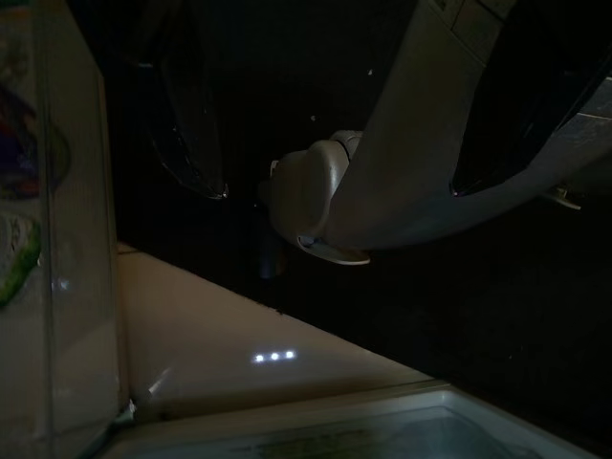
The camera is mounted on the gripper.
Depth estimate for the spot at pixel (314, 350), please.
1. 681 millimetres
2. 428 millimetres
1
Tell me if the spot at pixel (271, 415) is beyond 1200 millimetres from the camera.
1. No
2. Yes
1
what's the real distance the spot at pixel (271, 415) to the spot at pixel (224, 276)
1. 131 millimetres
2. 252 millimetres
2
